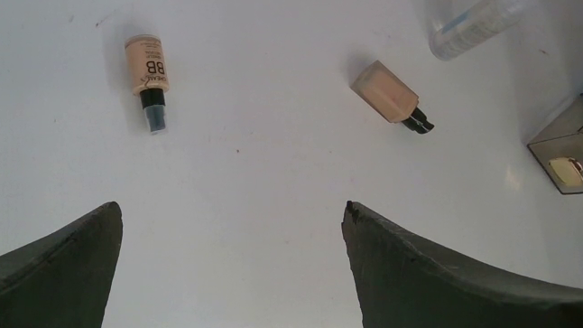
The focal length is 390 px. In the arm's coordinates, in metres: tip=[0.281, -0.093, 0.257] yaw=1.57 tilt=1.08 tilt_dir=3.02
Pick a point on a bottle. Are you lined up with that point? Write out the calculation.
Bottle: pixel (495, 14)
Where the gripper would land if lowered vertically: (182, 227)
Error right in the picture ≈ 0.314 m
Error up in the picture ≈ 0.216 m
Picture right, in the arm's axes = (cos(yaw), sin(yaw)) = (cos(1.57), sin(1.57)) = (0.001, 1.000)
Picture up, in the arm's axes = (-sin(yaw), cos(yaw)) = (-1.000, 0.001)
Move = error right × picture right + error up × picture up = 0.314 × (0.001, 1.000) + 0.216 × (-1.000, 0.001) = (-0.216, 0.314) m
Goal = tip + move = (0.281, -0.093) + (-0.216, 0.314) = (0.065, 0.221) m
Distance to move = √((-0.216)² + 0.314²) = 0.381 m
Lined up (within 0.02 m)? 0.381 ≥ 0.02, so no
